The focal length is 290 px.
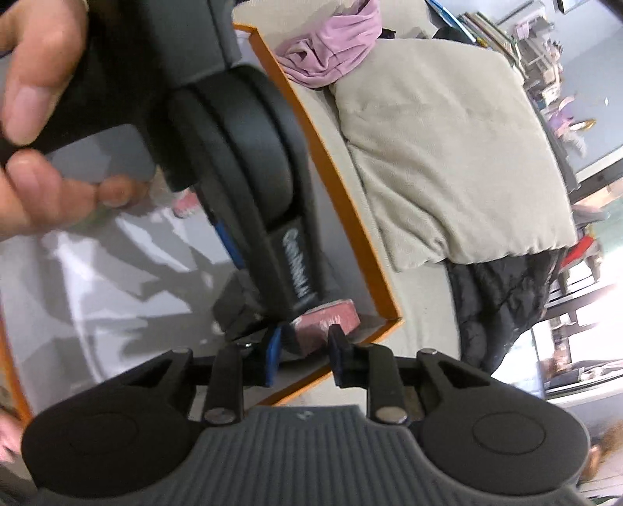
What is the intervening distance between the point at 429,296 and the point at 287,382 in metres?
0.319

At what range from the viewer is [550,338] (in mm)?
2178

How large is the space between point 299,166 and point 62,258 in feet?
0.722

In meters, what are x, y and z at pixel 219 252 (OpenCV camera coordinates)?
(-0.079, -0.009, 0.249)

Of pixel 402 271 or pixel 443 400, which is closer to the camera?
pixel 443 400

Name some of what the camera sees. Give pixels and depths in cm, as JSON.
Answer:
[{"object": "pink cloth", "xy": [327, 58], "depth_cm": 37.0}]

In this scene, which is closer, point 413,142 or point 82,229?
point 82,229

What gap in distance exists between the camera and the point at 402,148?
0.361m

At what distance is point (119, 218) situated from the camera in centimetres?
20.4

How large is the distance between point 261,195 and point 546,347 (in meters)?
3.104

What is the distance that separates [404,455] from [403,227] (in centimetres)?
34.9

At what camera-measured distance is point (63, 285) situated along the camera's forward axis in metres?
0.163

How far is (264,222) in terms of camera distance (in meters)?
0.068

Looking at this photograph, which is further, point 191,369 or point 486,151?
point 486,151

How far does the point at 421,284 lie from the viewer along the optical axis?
0.396 metres

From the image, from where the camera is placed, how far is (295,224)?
73 millimetres

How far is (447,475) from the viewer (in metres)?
0.037

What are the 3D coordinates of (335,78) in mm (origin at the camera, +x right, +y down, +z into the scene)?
(41, -292, 394)
